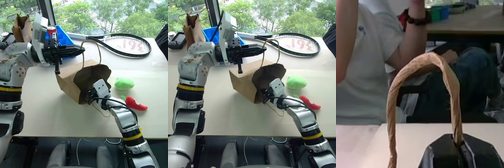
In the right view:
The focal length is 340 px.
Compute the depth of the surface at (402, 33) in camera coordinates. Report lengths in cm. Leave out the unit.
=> 104.6
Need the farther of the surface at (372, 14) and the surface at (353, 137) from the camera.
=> surface at (372, 14)
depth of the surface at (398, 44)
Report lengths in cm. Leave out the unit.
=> 103.4
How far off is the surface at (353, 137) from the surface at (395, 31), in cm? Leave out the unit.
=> 44.5
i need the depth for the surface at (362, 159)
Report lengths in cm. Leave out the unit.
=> 58.9
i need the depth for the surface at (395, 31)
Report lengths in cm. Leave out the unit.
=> 103.2
